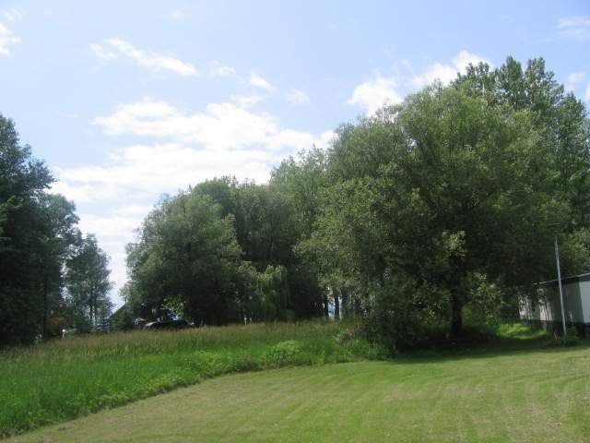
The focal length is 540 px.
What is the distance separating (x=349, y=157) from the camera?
89.5 feet

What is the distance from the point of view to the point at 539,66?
40.4 meters

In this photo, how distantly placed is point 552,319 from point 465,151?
899 centimetres

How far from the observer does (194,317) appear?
45625mm

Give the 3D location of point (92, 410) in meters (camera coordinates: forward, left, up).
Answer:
(12.29, 4.60, -4.29)

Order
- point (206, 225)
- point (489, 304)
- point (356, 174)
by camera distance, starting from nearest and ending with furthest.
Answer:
point (489, 304)
point (356, 174)
point (206, 225)

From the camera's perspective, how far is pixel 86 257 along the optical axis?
195 feet

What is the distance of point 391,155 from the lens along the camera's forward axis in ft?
82.6

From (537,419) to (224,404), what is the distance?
6.72m

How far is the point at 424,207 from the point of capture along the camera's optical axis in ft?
74.6

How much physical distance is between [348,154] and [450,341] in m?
10.4

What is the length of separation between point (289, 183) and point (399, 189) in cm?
2897

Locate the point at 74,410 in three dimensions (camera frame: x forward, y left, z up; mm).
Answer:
(11891, 4857, -4147)

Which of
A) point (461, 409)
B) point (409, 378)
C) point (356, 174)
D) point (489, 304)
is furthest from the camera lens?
point (356, 174)

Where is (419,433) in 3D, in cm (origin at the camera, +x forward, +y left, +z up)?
(785, -181, -307)

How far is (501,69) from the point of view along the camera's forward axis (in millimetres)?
40969

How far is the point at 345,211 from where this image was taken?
22.7 meters

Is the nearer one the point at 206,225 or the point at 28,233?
the point at 28,233

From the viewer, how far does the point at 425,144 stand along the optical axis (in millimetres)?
24641

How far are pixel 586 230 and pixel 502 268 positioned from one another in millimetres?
11247

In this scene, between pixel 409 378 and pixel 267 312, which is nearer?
pixel 409 378

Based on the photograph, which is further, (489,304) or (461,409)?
(489,304)

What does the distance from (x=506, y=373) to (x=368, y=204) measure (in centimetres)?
1036
